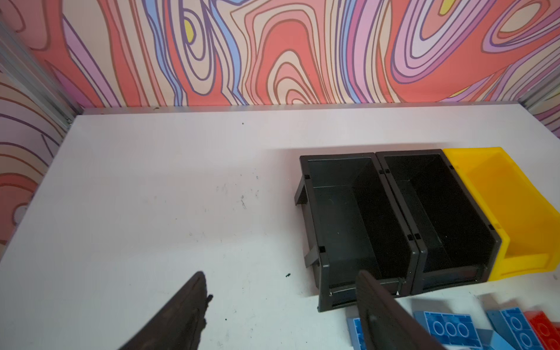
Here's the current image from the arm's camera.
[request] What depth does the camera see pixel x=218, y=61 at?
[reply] 15.4 inches
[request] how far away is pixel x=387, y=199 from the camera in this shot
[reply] 10.5 inches
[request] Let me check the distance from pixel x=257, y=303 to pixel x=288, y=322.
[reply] 1.8 inches
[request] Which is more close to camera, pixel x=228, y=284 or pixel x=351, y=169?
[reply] Pixel x=228, y=284
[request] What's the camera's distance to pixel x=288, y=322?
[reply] 10.0 inches
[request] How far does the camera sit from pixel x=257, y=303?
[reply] 10.3 inches
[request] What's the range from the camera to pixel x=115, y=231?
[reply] 11.4 inches
